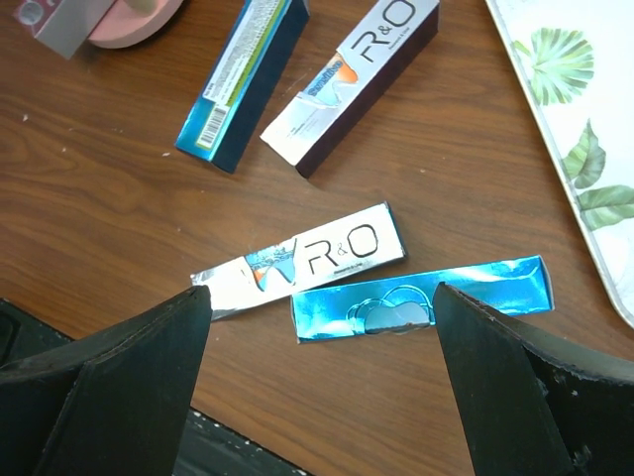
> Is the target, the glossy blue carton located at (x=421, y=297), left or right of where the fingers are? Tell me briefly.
Right, I think.
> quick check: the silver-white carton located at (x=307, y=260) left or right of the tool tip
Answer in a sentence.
That's left.
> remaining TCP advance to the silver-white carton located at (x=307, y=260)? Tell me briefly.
The silver-white carton located at (x=307, y=260): 11.5 cm.
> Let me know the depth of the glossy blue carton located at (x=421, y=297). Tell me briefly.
Estimated at 28.7 cm.
